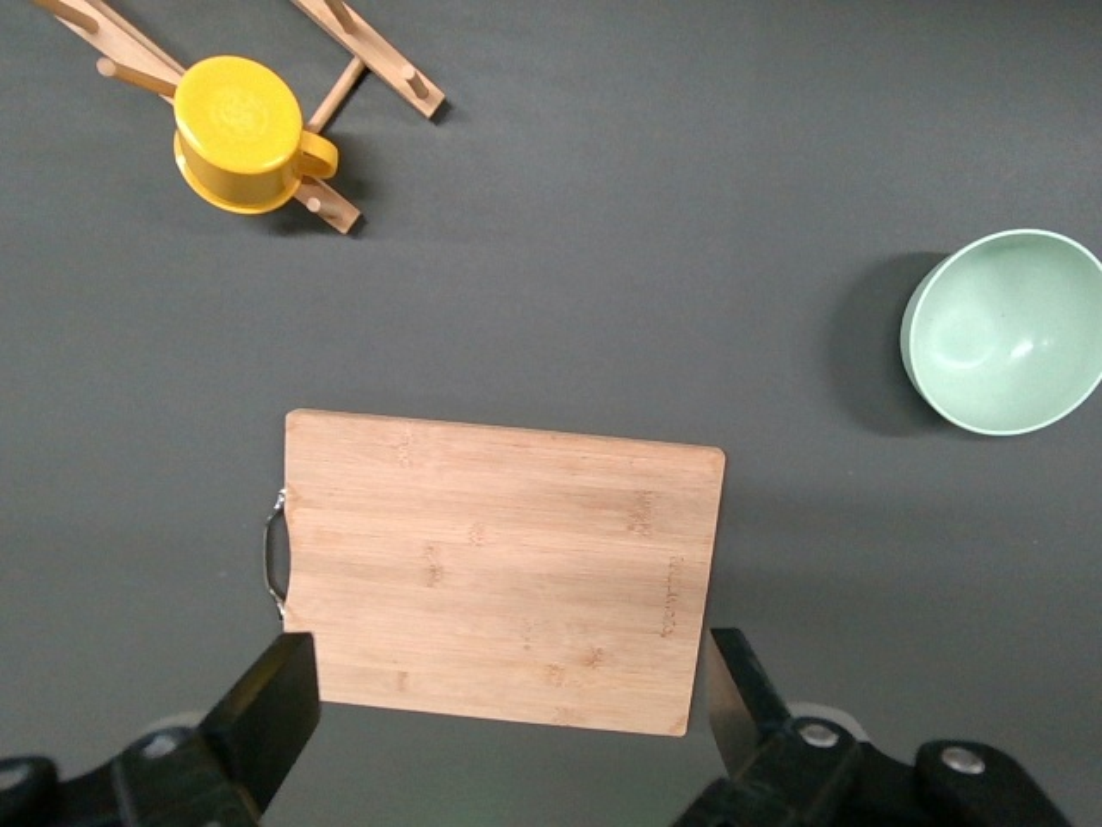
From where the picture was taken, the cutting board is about 0.52 m away.
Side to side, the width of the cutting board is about 0.32 m.
